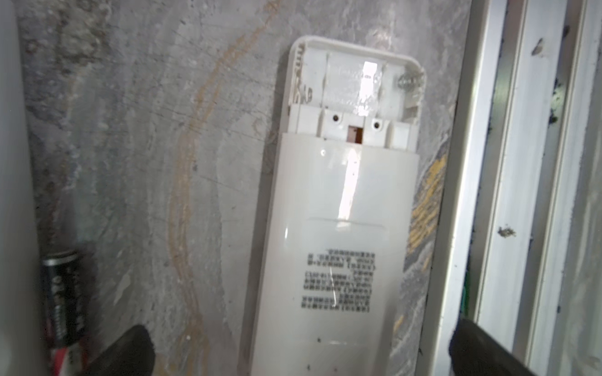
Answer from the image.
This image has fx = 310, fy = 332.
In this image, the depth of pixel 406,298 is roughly 13.7 cm.
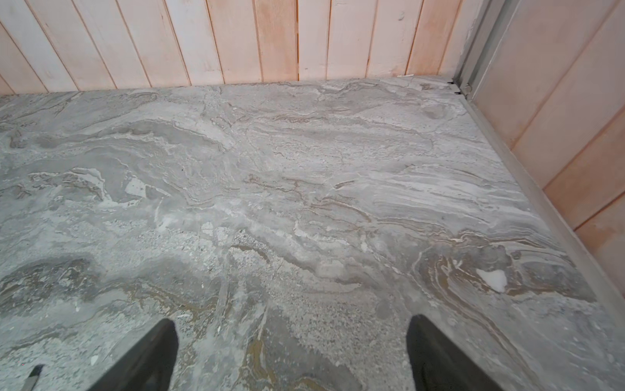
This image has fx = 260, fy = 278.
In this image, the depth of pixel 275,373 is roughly 18.1 cm.
